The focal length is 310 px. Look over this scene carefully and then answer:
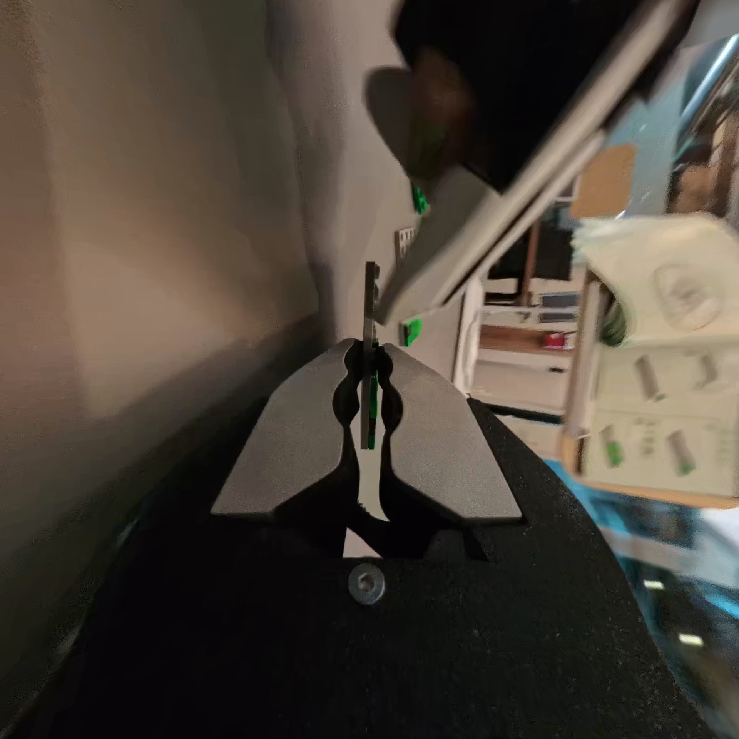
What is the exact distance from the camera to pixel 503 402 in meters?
3.677

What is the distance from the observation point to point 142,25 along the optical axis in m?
0.066

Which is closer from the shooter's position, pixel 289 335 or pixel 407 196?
pixel 289 335

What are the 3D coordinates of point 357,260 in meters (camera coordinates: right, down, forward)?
(-0.006, -0.057, 0.162)

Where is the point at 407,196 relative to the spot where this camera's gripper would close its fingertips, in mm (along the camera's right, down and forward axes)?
(25, -106, 64)

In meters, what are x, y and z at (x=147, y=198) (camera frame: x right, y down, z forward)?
(-0.052, -0.040, 0.072)

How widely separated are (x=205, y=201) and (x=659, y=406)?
0.532 m

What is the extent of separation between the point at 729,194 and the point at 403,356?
4923 millimetres

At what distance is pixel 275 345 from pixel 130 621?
0.083 m

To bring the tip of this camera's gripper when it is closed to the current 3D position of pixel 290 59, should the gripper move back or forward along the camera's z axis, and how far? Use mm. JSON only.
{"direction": "back", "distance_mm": 40}

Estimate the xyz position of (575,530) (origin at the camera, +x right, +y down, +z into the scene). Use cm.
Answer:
(4.0, 3.2, 6.1)

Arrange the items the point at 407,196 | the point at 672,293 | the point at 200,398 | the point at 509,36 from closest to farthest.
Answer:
the point at 509,36 < the point at 200,398 < the point at 407,196 < the point at 672,293

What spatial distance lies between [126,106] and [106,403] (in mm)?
64

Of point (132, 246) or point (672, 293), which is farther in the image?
point (672, 293)

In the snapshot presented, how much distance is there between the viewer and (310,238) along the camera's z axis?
12.5cm

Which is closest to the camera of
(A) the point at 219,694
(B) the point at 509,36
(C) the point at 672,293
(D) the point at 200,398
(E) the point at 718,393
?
(A) the point at 219,694

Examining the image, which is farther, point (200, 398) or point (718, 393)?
point (718, 393)

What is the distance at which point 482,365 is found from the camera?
381.4 centimetres

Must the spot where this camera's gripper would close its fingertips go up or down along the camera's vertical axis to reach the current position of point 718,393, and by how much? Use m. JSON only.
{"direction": "down", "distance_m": 0.039}

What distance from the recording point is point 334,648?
0.140 ft

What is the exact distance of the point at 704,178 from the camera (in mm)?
3349

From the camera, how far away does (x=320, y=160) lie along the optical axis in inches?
4.88

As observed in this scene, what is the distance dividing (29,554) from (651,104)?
5.288m

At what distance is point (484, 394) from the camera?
3.785m

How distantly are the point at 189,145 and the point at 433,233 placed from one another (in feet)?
0.216

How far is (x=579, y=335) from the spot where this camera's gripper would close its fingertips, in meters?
0.401

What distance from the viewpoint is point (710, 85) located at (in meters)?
3.215
